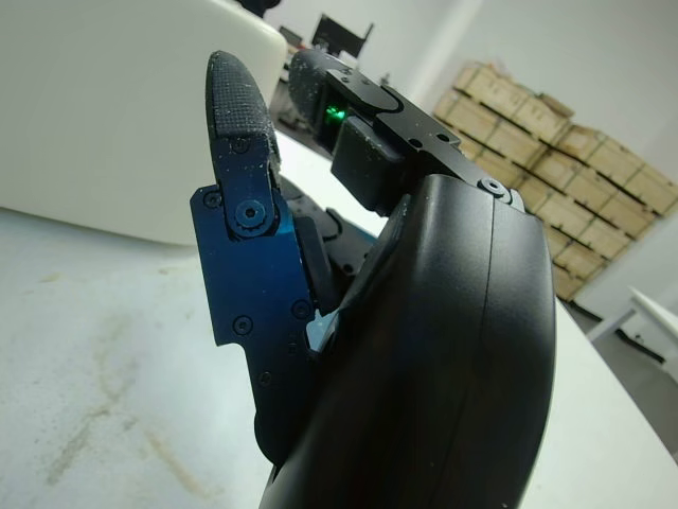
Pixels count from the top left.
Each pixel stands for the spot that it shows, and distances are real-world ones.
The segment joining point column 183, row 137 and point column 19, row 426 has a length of 162 mm.
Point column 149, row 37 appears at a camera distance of 161 mm.
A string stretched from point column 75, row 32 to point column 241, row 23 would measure 80 mm.
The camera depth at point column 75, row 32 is 151 mm.
